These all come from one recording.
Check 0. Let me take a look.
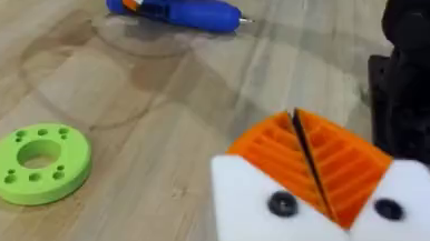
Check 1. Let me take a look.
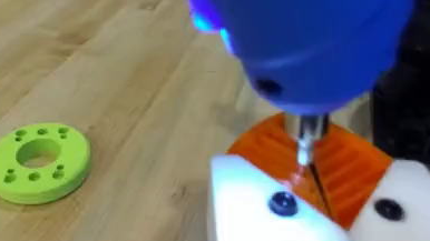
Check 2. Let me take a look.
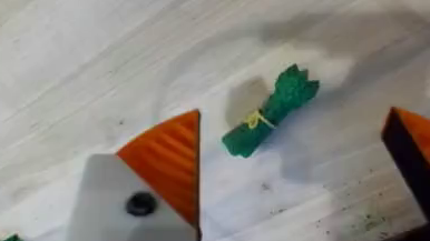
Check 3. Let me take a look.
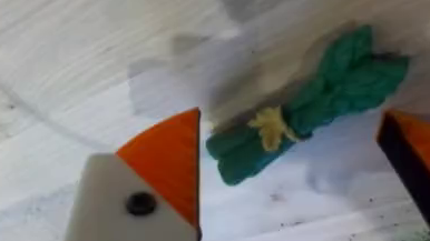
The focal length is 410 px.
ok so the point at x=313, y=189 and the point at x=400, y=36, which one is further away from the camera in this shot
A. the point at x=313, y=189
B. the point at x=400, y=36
A

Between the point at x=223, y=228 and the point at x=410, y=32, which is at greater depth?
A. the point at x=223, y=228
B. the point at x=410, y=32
A

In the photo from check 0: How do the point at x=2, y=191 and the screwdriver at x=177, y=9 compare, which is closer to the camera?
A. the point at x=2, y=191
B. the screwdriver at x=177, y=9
A

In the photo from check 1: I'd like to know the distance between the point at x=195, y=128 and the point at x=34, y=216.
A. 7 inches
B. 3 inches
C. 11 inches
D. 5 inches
A

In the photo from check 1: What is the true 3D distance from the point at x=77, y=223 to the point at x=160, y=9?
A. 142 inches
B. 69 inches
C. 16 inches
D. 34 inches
C

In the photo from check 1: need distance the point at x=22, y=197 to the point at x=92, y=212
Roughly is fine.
2 inches

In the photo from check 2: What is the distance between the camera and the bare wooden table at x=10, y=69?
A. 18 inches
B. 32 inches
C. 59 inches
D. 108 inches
A

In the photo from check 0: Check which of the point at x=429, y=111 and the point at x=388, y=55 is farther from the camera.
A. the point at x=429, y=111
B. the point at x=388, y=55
B

